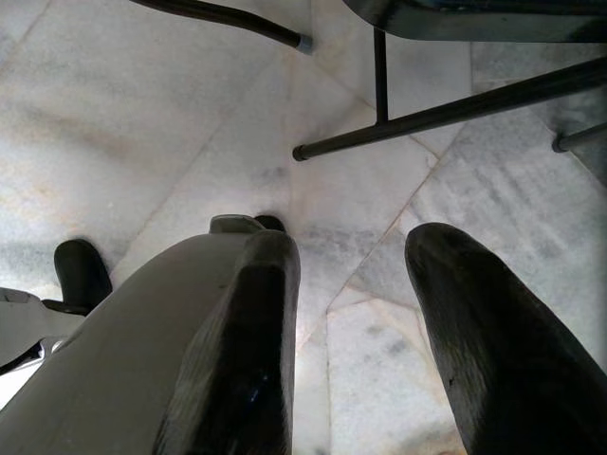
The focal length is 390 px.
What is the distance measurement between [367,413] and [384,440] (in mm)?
59

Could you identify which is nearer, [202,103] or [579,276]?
[202,103]

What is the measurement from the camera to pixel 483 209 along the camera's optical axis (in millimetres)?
653

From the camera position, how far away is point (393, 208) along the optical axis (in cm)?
64.3

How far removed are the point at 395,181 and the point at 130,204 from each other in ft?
1.427

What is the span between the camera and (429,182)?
0.644 m

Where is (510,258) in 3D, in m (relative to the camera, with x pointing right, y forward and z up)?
(0.359, 0.663, -0.063)

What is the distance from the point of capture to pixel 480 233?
2.151 ft

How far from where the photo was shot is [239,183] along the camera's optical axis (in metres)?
0.628

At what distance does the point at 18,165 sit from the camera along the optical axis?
0.606 meters

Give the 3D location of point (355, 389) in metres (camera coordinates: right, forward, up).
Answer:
(0.089, 0.660, -0.288)

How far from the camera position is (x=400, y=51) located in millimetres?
620

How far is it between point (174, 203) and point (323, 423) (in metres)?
0.453

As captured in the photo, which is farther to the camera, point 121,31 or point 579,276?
point 579,276

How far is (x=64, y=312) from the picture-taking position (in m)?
0.536

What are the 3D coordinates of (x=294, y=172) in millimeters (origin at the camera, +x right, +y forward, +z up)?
(-15, 631, 81)

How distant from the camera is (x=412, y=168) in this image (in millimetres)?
641

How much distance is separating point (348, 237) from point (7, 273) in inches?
21.83

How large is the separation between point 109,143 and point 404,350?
596 millimetres

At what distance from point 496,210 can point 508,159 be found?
0.293 feet
